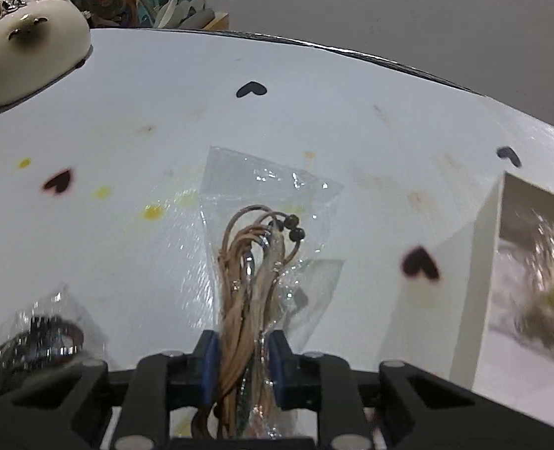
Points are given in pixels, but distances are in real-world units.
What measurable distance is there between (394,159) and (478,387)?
18.6 centimetres

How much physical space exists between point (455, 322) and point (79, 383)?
0.21 m

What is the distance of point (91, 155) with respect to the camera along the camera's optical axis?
0.30 metres

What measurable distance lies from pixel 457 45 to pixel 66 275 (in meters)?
1.02

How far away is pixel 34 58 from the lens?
339 millimetres

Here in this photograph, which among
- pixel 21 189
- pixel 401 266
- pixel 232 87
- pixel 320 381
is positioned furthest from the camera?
pixel 232 87

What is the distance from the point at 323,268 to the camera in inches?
9.17

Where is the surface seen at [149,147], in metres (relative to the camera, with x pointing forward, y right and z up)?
(0.300, -0.108, 0.068)

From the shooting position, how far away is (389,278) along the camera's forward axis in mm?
229

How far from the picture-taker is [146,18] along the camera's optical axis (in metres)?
0.78

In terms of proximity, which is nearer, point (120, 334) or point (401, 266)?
point (120, 334)

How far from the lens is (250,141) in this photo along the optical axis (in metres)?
0.30

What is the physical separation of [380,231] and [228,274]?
130 millimetres

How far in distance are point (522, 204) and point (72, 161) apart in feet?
1.21

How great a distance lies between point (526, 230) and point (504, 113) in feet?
0.59

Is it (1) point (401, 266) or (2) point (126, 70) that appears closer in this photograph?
(1) point (401, 266)

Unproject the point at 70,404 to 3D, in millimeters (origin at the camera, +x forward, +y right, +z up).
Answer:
(60, -41, -36)

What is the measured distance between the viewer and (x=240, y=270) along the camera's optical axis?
0.16 m

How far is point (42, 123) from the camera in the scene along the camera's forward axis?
332 millimetres

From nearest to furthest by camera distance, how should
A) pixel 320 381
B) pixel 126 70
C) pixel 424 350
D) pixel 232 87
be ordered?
1. pixel 320 381
2. pixel 424 350
3. pixel 232 87
4. pixel 126 70

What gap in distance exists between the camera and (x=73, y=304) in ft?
0.70

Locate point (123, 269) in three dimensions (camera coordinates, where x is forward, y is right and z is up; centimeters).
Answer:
(23.1, -10.2, -2.9)
